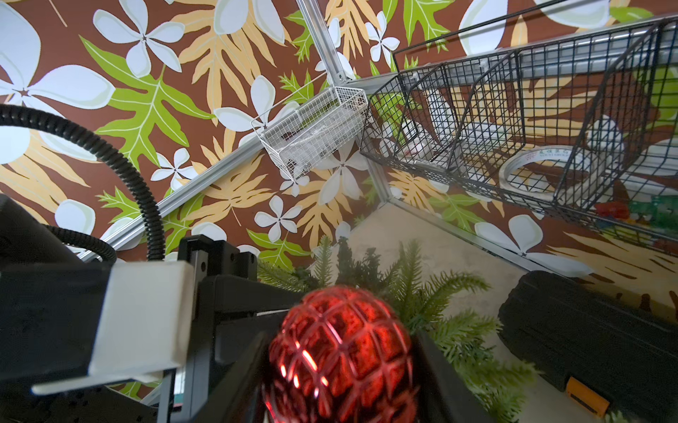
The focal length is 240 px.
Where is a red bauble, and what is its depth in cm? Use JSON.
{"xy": [340, 357], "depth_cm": 6.7}
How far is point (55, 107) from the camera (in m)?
0.47
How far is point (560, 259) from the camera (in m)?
0.46
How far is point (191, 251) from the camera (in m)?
0.16
